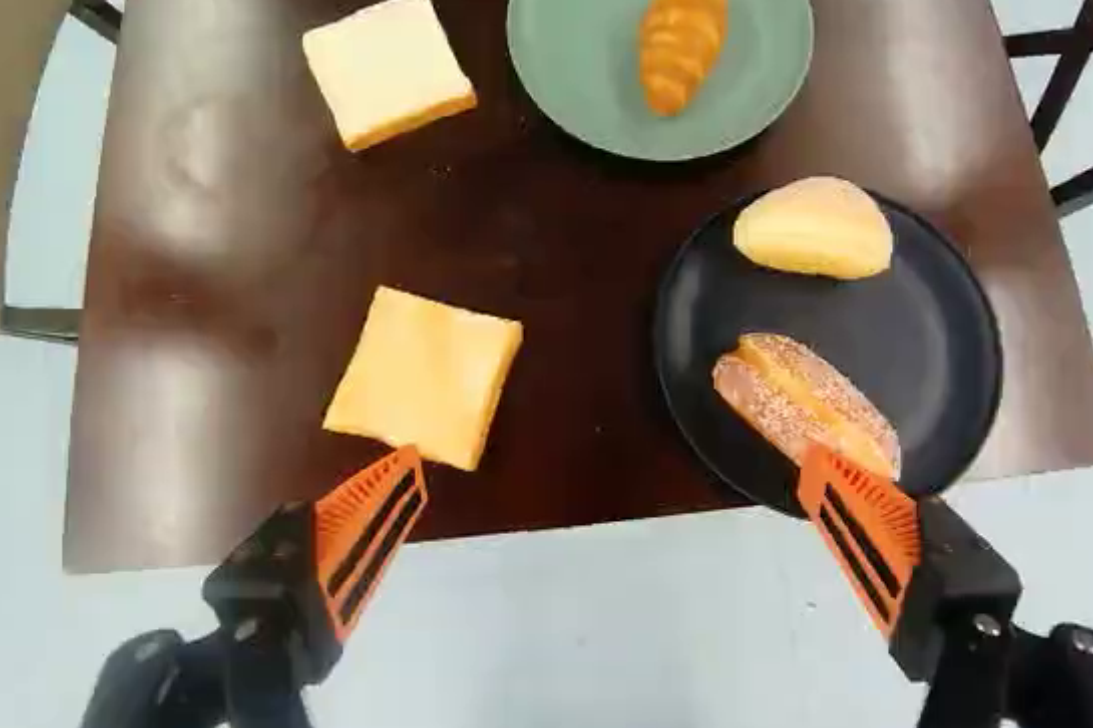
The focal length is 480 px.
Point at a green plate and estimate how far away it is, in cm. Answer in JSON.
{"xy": [570, 41], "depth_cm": 40.7}
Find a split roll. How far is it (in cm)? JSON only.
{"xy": [807, 406], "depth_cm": 30.0}
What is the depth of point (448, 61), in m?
0.390
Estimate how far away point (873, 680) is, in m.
0.998
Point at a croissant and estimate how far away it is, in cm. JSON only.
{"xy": [682, 35], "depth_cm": 36.6}
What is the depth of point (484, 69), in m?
0.409
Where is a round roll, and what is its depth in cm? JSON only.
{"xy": [811, 231], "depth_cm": 32.3}
